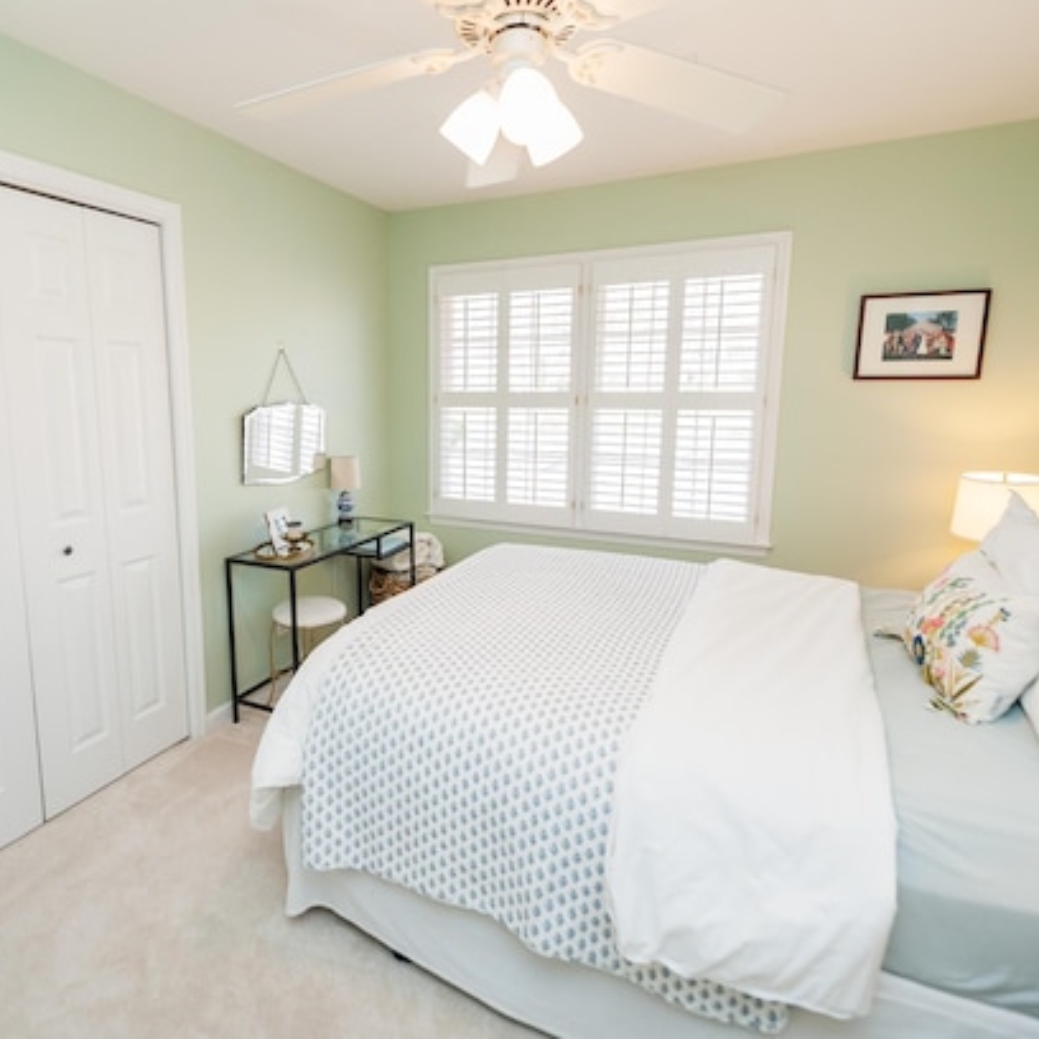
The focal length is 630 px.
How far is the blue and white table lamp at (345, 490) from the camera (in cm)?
323.4
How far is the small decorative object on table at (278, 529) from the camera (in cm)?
282.8
